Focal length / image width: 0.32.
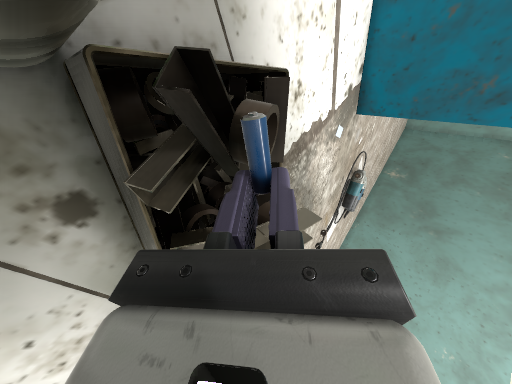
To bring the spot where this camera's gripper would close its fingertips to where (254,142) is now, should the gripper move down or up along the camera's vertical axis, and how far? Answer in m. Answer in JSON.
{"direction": "up", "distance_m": 0.026}

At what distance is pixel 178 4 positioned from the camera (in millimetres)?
176

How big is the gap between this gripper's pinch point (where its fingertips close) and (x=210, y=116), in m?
0.07

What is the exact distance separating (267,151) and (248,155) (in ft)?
0.04

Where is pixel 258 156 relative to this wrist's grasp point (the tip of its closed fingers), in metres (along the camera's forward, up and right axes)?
(-0.027, 0.019, -0.005)

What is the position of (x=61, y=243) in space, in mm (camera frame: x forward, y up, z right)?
(173, -49, -186)

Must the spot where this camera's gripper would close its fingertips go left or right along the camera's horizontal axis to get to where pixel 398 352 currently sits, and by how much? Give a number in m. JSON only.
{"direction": "right", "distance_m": 0.026}

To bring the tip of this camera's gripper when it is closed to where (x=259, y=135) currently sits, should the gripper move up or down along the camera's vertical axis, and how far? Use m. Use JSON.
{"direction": "up", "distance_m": 0.029}

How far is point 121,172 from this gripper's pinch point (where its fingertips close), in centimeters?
11.6

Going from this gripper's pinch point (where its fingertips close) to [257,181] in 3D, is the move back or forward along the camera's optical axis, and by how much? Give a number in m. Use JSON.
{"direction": "back", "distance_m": 0.018}

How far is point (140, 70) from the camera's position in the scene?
170 millimetres

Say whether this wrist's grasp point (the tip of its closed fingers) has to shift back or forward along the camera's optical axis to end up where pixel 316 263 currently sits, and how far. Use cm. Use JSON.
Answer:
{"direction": "back", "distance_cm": 7.1}

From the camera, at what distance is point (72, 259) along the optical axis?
0.18 metres

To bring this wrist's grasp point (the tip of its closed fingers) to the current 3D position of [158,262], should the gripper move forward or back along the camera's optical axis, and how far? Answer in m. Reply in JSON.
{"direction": "back", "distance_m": 0.061}

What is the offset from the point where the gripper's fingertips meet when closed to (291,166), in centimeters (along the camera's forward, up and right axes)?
(32.3, 6.2, 8.3)

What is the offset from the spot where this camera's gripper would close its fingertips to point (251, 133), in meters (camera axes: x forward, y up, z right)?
(-0.034, 0.030, -0.009)

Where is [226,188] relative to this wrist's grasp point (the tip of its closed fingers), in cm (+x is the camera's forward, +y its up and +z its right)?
(11.6, 0.3, -4.7)

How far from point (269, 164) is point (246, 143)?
0.062 ft

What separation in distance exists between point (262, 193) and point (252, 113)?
0.05m

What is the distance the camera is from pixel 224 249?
0.07 metres
